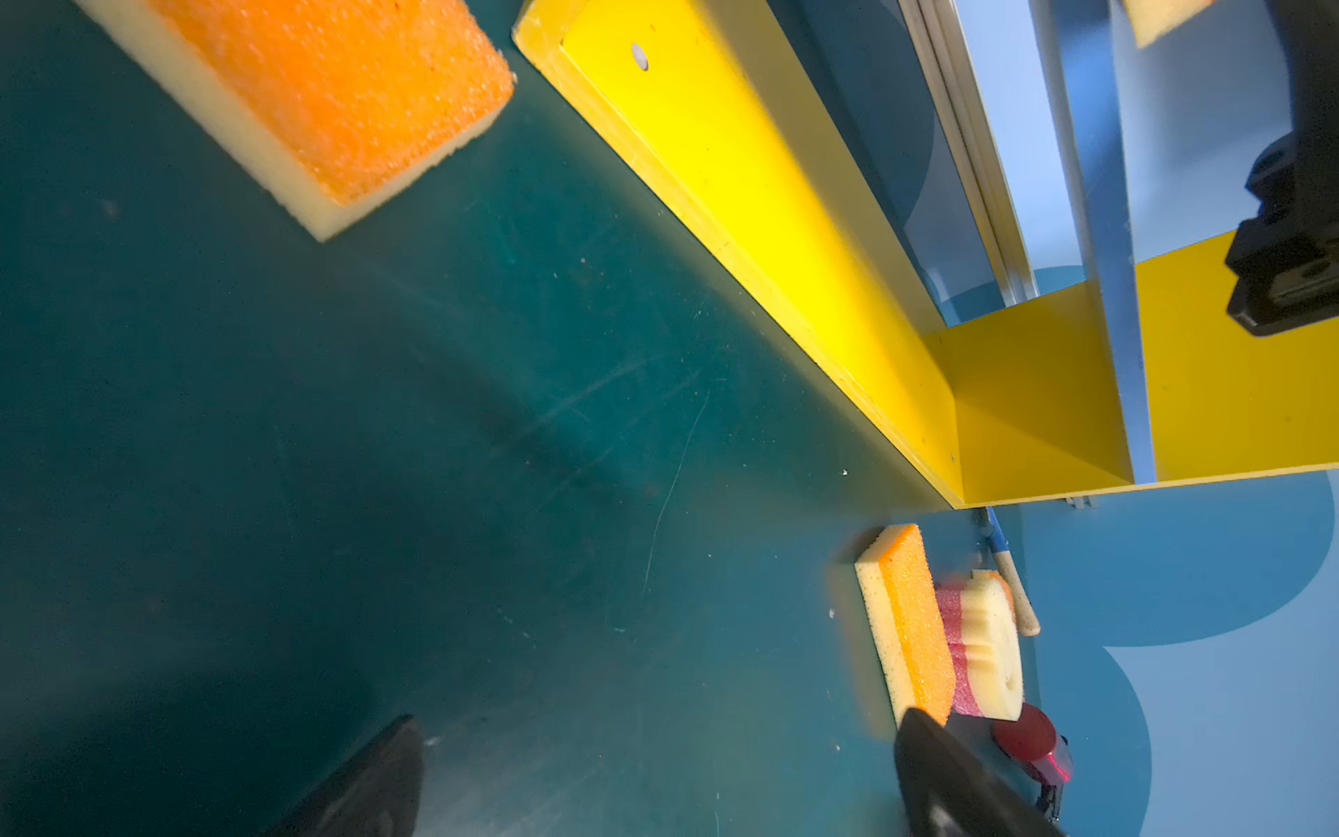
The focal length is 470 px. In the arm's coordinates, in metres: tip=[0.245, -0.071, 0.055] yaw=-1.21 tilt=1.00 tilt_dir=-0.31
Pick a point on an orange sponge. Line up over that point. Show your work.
Orange sponge: pixel (346, 91)
Spot straight below the gripper: (524, 702)
Error right in the image ≈ -0.063 m
Error up in the image ≈ 0.124 m
Image right, in the arm's axes = (cos(yaw), sin(yaw)) = (cos(-1.21), sin(-1.21)) = (0.353, -0.936)
Image up, in the arm's axes = (-sin(yaw), cos(yaw)) = (0.936, 0.353)
Move = error right * image right + error up * image up = -0.063 * (0.353, -0.936) + 0.124 * (0.936, 0.353) = (0.094, 0.103) m
New position = tip + move = (0.245, -0.071) + (0.094, 0.103) = (0.339, 0.032) m
Distance to move = sqrt(0.094^2 + 0.103^2) = 0.139 m
Lined up before moving (within 0.02 m)? 0.139 >= 0.02, so no
